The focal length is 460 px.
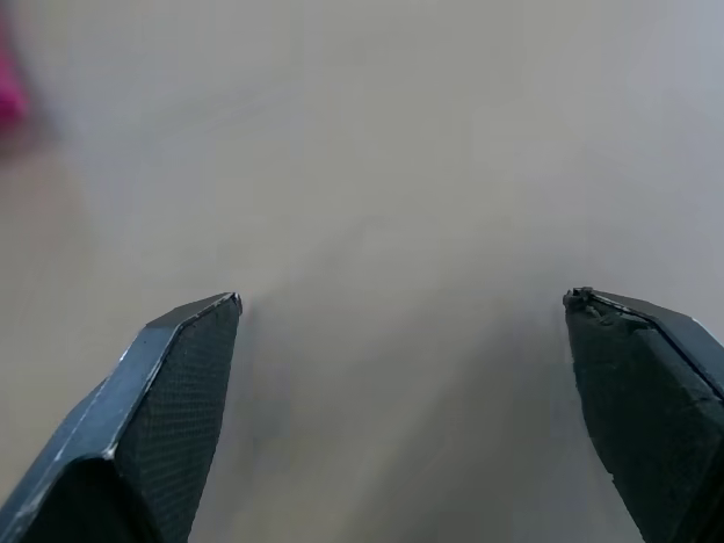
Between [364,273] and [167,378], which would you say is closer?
[167,378]

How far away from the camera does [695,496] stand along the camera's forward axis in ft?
0.199

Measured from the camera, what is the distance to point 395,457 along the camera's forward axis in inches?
3.66

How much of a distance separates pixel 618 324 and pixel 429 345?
0.126 ft

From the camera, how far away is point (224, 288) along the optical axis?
113mm

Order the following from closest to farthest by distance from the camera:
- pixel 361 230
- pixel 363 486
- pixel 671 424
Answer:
pixel 671 424, pixel 363 486, pixel 361 230

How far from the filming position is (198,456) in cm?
7.5

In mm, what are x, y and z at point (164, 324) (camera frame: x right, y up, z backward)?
(-33, -9, -75)

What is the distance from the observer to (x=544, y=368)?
96mm

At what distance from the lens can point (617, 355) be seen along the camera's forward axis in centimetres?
7.8

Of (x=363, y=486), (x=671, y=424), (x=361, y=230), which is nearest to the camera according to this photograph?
(x=671, y=424)

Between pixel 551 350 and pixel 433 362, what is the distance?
25 mm

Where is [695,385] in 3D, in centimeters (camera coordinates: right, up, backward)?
(4.5, -1.6, -6.2)

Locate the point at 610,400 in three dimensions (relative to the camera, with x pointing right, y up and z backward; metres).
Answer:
(0.043, -0.022, -0.078)

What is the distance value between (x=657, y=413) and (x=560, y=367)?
28 millimetres

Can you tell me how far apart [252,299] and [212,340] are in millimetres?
29

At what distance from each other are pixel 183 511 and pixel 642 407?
7.2 centimetres

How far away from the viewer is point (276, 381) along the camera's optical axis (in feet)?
0.322

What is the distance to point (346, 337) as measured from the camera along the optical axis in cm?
10.5

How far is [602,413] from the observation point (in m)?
0.079

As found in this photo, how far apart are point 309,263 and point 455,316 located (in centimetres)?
3.8

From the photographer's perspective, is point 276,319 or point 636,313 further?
point 276,319
